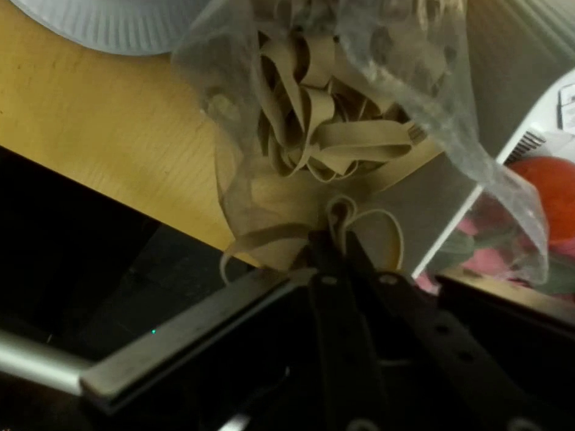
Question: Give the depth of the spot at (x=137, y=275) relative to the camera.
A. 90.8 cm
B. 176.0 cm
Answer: B.

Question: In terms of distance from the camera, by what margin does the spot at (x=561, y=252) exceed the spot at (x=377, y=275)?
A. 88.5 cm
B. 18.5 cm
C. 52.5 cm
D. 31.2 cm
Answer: D.

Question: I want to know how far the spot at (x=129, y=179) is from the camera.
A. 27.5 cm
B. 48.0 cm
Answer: B.

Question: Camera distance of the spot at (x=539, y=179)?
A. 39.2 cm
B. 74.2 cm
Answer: A.

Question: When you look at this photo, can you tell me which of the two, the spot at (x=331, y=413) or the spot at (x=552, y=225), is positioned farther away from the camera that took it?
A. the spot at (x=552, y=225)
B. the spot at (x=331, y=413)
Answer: A.

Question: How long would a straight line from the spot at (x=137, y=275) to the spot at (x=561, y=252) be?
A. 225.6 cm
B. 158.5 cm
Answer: B.

